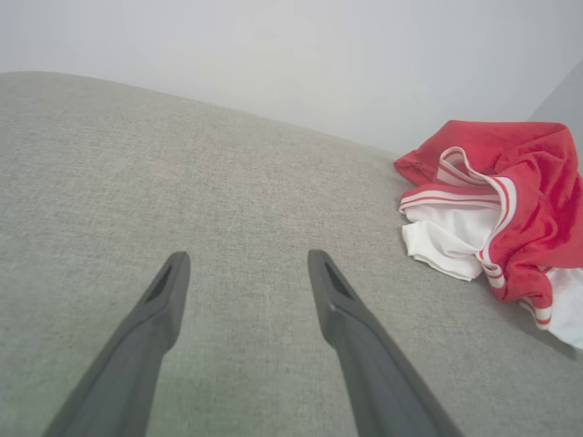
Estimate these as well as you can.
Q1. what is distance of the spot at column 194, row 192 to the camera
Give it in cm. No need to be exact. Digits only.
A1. 23

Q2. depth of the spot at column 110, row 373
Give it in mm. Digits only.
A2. 58

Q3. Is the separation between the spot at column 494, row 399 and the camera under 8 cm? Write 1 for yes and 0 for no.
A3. 0

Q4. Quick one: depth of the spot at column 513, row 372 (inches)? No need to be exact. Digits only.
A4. 8

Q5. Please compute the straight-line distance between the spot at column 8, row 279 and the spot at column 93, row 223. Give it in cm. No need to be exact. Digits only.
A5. 5

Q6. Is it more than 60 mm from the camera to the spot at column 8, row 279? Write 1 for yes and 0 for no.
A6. 1

